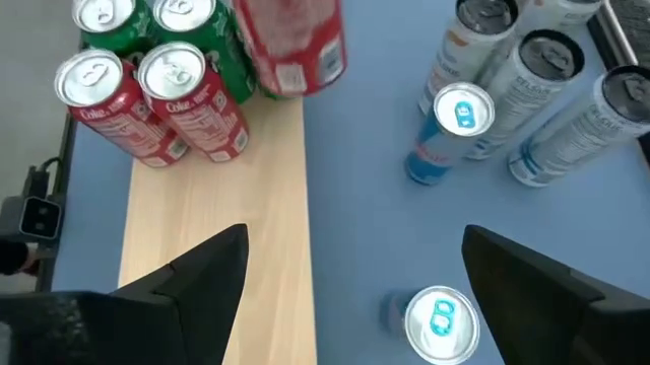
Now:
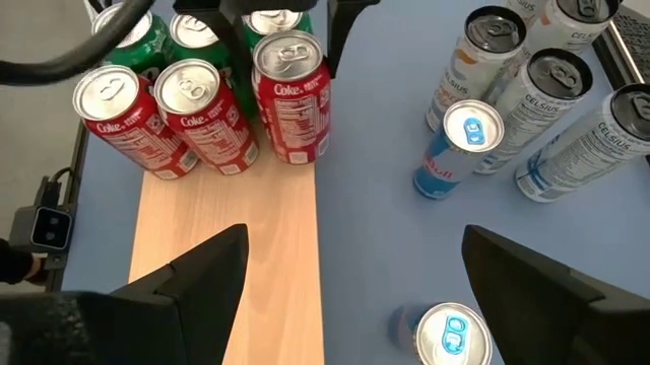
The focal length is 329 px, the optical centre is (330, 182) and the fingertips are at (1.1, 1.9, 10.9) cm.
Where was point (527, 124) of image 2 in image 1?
[518, 107]
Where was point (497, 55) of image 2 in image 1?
[488, 36]
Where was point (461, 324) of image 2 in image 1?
[449, 307]
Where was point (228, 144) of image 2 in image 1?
[216, 130]
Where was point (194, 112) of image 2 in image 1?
[179, 97]
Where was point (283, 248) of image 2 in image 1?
[274, 237]
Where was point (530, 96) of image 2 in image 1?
[521, 79]
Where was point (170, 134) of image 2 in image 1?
[156, 120]
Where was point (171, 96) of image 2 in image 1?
[156, 81]
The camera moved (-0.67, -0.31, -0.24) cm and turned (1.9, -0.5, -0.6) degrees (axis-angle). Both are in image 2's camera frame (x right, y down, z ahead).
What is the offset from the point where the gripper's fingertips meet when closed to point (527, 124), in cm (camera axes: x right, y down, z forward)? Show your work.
In image 1: (518, 107)
Lens distortion: small
With the camera's turn undone = (518, 107) rotated by (-1.9, 0.5, 0.6) degrees = (521, 120)
Disparity in x = 521 - 527 = -6 px, too small to triangulate
Depth by eye ~ 30.2 cm
Right of the camera ~ 18.3 cm
Down from the camera ~ -5.4 cm
From the fingertips = (right, down, depth) - fingertips = (18.3, -5.4, 30.2) - (1.1, 1.9, 10.9) = (17.2, -7.3, 19.3) cm
Would closing now pinch that exact spot? no
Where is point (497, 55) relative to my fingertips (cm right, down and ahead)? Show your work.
In image 1: (488, 36)
Lens distortion: small
With the camera's turn undone = (488, 36) rotated by (-1.9, 0.5, 0.6) degrees = (491, 50)
Disparity in x = 491 - 497 = -6 px, too small to triangulate
Depth by eye ~ 28.8 cm
Right of the camera ~ 14.8 cm
Down from the camera ~ -11.3 cm
From the fingertips = (right, down, depth) - fingertips = (14.8, -11.3, 28.8) - (1.1, 1.9, 10.9) = (13.7, -13.2, 17.9) cm
Would closing now pinch that exact spot? no
